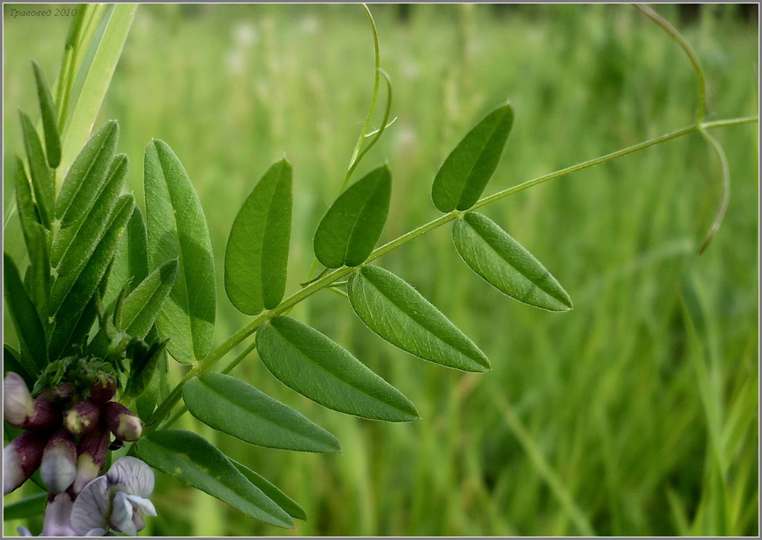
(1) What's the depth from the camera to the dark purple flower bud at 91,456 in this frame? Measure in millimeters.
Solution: Its depth is about 106 millimetres.
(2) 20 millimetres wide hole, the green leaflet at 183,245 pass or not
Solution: Yes
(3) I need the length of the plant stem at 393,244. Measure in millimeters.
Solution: close to 75 millimetres
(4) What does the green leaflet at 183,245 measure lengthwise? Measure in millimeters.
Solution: 25 millimetres, roughly.
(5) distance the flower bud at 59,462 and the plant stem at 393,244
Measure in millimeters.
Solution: 40 millimetres or so.
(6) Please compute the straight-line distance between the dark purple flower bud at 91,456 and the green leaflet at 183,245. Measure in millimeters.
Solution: I get 27 millimetres.
